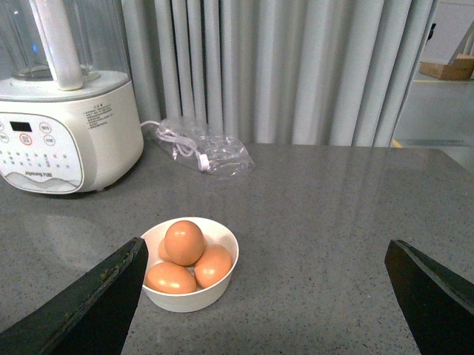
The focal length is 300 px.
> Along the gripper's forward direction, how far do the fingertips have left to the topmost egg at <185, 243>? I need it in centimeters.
17.0 cm
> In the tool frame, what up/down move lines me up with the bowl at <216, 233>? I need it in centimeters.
17.2 cm down
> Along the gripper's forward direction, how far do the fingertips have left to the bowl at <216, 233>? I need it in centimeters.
21.2 cm
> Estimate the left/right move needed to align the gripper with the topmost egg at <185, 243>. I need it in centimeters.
6.6 cm to the left
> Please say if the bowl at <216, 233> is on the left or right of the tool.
left
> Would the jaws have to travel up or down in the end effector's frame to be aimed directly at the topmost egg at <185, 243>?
down
